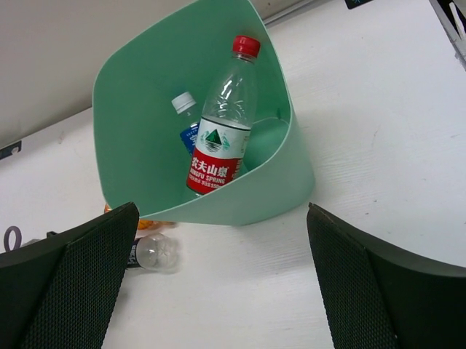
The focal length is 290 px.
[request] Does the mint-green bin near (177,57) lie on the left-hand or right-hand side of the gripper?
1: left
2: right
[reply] 1
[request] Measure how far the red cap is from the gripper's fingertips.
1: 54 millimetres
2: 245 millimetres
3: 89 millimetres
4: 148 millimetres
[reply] 2
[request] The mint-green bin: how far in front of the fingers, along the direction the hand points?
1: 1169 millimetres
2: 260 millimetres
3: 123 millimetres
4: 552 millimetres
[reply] 2
